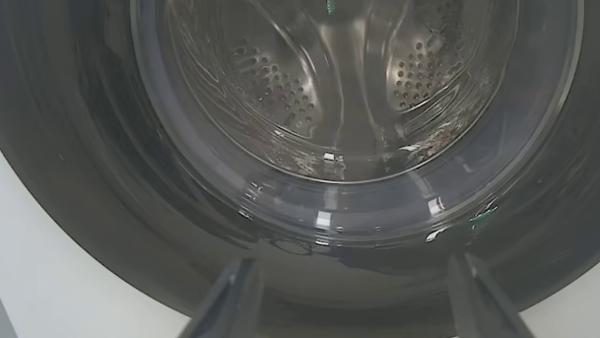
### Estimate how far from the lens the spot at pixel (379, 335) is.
41.3 cm

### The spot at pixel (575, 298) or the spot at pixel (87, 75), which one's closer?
the spot at pixel (87, 75)

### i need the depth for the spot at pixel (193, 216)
37.8 cm

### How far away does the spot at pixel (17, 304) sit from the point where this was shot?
44.4 cm

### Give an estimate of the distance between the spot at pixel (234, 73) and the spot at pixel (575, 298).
39.8 cm

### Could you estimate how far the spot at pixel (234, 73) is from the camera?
38.8 cm

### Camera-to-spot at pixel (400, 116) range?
41.0 cm

